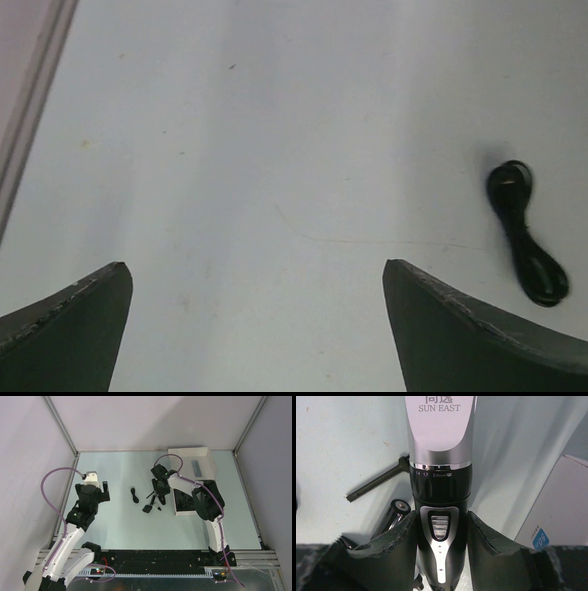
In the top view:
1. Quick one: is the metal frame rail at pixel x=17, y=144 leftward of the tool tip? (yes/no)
Yes
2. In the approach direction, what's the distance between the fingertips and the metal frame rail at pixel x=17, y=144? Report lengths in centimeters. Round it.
26 cm
